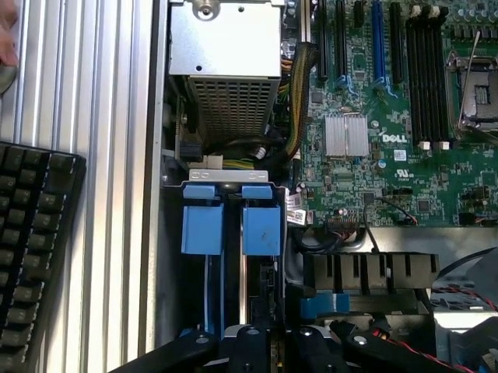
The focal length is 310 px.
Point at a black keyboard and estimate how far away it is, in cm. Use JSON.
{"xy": [40, 180], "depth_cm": 29.3}
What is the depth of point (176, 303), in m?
0.182
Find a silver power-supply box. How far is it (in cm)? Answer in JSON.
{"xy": [226, 42], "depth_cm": 17.0}
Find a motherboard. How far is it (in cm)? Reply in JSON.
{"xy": [390, 136], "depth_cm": 31.9}
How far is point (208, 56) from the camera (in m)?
0.169
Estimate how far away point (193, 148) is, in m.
0.188
